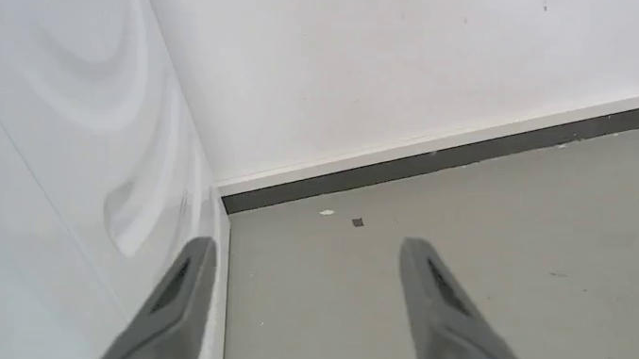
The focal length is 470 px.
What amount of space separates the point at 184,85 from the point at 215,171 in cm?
16.3

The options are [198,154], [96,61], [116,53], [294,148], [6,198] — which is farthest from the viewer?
[294,148]

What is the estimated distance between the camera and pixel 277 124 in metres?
0.788

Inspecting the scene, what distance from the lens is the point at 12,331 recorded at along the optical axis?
0.263 metres

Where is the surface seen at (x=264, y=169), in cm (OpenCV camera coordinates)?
(-10.0, -1.8, 83.1)

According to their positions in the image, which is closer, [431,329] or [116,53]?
[431,329]

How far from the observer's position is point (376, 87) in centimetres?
77.3

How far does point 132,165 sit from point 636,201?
720 millimetres

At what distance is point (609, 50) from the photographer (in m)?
0.793

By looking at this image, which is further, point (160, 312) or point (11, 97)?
point (11, 97)

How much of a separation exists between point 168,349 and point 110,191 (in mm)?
326

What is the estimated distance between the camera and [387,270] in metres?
0.689

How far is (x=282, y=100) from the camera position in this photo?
0.767 m

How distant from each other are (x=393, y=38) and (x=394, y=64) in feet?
0.133

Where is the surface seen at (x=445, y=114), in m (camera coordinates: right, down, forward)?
(0.212, -0.109, 0.814)

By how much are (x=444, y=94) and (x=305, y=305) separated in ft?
1.370

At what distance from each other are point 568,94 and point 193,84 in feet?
2.073

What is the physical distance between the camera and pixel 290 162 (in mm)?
828

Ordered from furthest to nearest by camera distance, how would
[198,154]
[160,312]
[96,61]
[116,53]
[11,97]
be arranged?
[198,154] > [116,53] > [96,61] > [11,97] > [160,312]

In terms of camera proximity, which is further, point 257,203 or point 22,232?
point 257,203

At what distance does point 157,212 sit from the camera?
469mm

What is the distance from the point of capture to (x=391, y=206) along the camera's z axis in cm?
81.0

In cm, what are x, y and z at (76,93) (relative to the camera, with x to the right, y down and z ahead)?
(-18.6, -6.6, 35.1)
